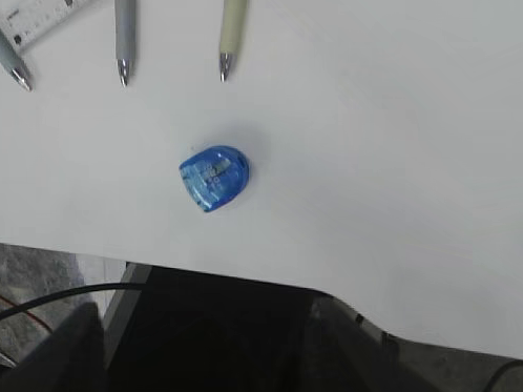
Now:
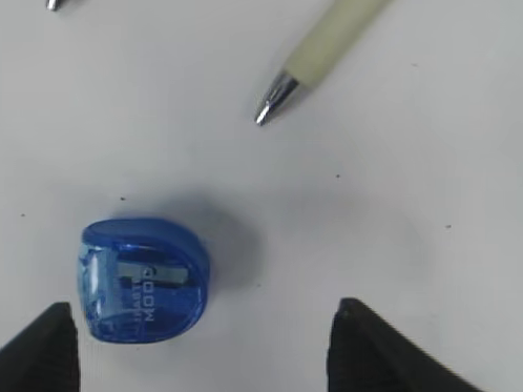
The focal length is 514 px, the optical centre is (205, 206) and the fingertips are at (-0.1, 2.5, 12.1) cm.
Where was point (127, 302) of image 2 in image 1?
[212, 190]
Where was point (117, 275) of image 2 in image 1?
[202, 181]
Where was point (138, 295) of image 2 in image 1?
[214, 186]
